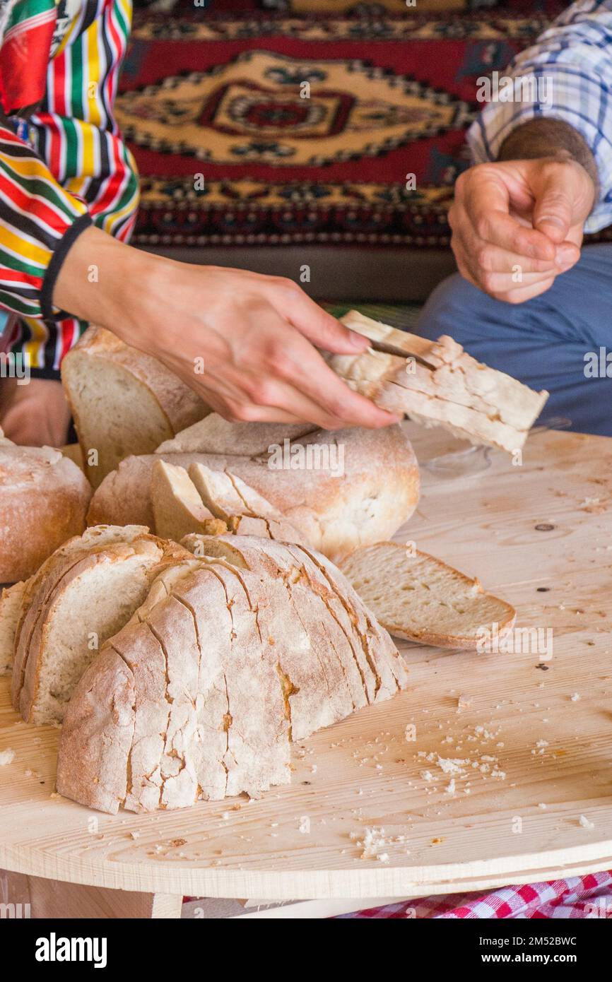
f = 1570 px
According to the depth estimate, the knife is 96cm from the camera.
